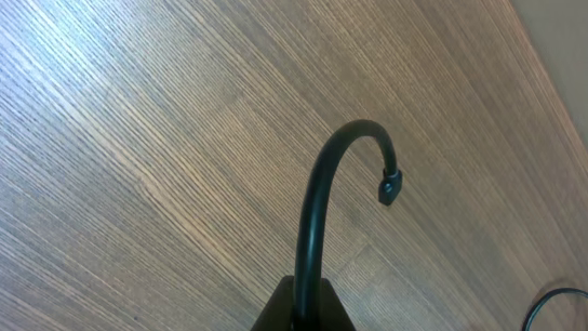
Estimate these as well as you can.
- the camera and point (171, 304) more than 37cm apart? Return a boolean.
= False
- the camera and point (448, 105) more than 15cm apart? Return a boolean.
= True
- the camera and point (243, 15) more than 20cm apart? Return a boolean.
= True
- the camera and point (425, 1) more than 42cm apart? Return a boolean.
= False
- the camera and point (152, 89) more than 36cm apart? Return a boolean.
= False
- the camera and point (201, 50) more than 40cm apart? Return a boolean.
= False
